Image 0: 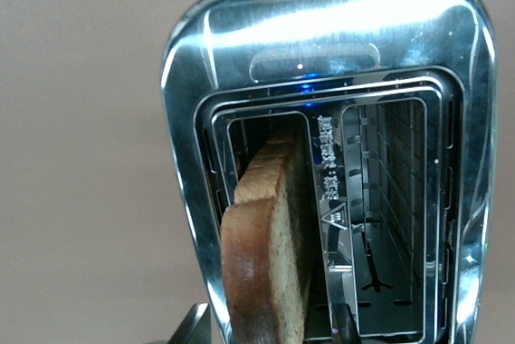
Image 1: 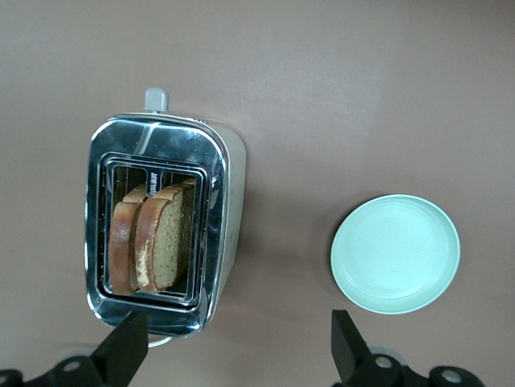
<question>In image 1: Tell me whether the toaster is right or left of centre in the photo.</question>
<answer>left</answer>
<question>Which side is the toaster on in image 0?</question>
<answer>right</answer>
